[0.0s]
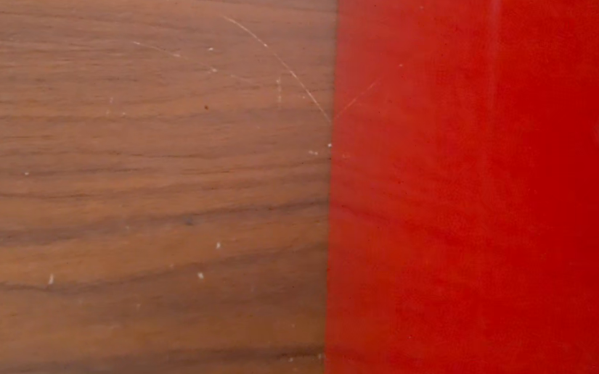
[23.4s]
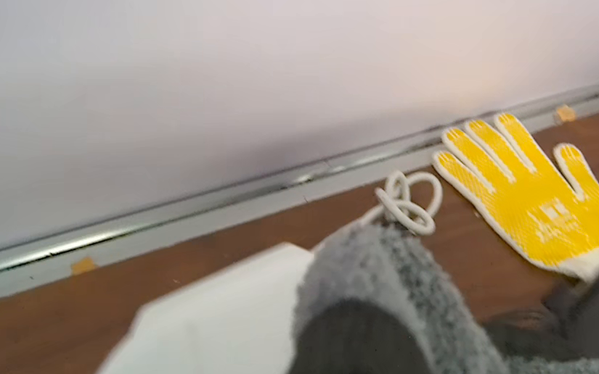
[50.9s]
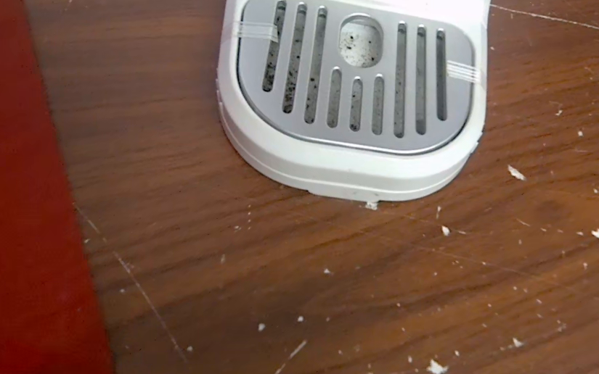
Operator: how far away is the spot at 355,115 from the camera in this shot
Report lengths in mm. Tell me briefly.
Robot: The spot at 355,115 sits about 196 mm away.
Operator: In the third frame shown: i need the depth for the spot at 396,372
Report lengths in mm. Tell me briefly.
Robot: The camera is 181 mm from the spot at 396,372.
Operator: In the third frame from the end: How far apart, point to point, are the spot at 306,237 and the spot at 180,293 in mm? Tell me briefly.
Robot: 41 mm
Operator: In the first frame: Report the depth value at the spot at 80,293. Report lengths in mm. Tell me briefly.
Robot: Around 156 mm.
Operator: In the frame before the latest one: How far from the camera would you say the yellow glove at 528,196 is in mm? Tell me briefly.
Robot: I'd estimate 430 mm.
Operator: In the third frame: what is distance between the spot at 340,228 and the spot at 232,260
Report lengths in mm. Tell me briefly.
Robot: They're about 44 mm apart.
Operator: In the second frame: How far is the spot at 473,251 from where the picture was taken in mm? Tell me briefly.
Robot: 409 mm, roughly.
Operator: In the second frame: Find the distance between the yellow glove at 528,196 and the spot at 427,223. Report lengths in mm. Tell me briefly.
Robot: About 104 mm, straight-line.
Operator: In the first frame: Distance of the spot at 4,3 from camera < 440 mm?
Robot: Yes
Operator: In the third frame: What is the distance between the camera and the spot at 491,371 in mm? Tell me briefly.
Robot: Maybe 183 mm.
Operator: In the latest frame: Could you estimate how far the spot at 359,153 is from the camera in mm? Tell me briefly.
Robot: It's 188 mm away.
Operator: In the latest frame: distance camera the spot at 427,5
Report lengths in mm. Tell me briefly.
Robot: Its depth is about 216 mm.
